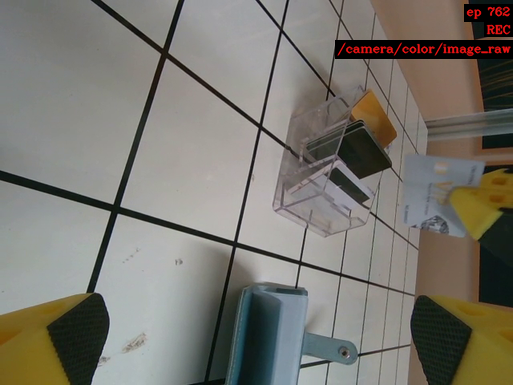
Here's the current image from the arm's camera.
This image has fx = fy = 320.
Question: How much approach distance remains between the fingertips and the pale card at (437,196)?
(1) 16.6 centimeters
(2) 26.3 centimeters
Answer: 1

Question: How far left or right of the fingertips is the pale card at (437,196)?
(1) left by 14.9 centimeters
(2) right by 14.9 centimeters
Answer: 2

